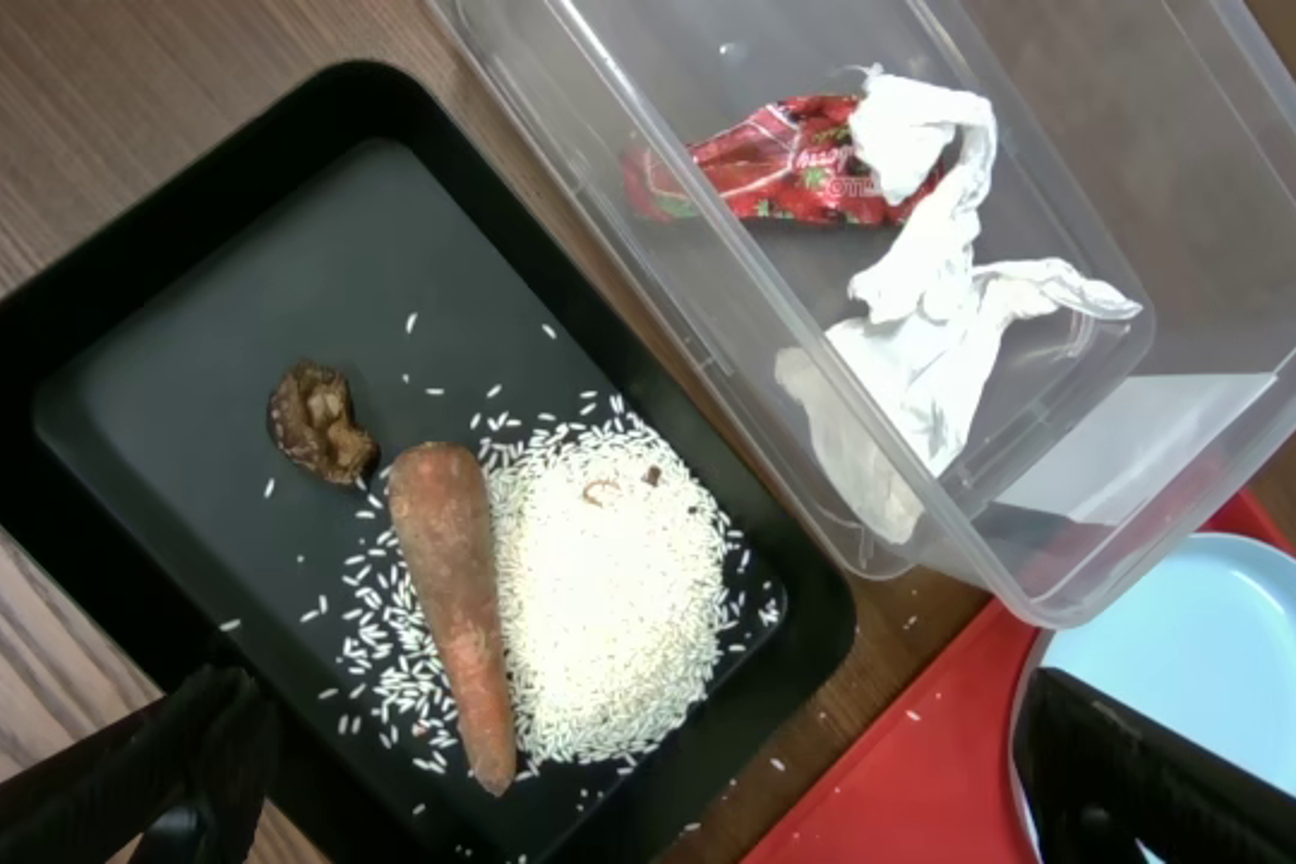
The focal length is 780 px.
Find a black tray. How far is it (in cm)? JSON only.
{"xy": [20, 411], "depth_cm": 26.2}
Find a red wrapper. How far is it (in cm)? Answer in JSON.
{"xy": [776, 164], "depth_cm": 30.5}
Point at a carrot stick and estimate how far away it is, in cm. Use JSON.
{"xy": [459, 598], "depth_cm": 26.3}
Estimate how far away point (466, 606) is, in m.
0.265
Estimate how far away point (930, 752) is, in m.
0.326
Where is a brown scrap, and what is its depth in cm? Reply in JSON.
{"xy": [320, 421], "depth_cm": 26.4}
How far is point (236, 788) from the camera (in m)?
0.088
